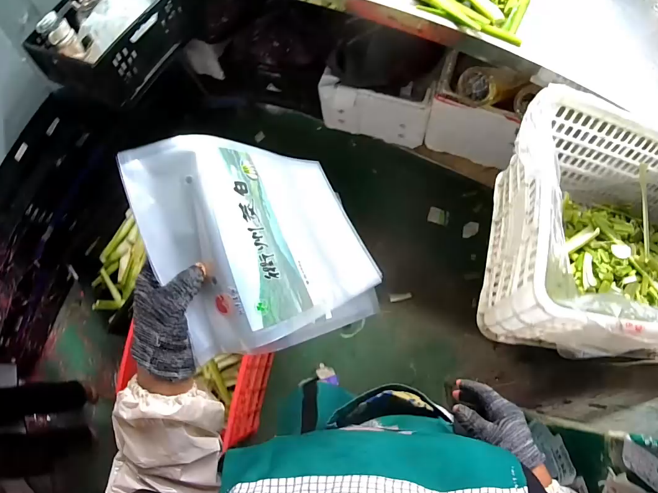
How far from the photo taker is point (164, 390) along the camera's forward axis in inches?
11.66

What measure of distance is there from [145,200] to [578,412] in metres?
0.741

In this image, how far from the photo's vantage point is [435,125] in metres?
1.112

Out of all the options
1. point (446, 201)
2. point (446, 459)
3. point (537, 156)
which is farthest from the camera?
point (446, 201)

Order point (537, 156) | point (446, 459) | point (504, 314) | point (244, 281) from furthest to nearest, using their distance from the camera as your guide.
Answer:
point (504, 314) → point (537, 156) → point (244, 281) → point (446, 459)

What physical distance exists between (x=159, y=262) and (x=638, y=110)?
0.906 m

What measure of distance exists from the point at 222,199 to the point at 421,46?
94.7cm

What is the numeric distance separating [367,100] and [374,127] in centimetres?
13.4

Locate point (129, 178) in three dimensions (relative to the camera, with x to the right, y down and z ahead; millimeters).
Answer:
(-177, -53, 297)

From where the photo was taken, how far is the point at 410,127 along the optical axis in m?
1.146

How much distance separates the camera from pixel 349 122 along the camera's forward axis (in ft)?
3.960

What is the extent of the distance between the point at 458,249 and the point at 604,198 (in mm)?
656

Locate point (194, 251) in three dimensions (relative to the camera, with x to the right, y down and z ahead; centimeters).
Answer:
(-12.1, 0.7, 32.7)

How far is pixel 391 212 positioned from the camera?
1449 millimetres

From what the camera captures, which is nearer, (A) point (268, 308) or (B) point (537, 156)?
(A) point (268, 308)

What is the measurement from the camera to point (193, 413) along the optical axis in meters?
0.304

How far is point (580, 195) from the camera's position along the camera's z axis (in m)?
0.765

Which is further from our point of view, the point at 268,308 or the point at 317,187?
the point at 317,187

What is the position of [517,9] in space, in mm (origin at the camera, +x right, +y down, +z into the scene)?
(407, -540, 664)

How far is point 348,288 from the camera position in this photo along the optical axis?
0.468 m

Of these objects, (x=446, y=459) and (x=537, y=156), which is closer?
(x=446, y=459)

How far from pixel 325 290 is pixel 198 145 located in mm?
199

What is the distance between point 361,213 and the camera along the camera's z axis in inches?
57.59
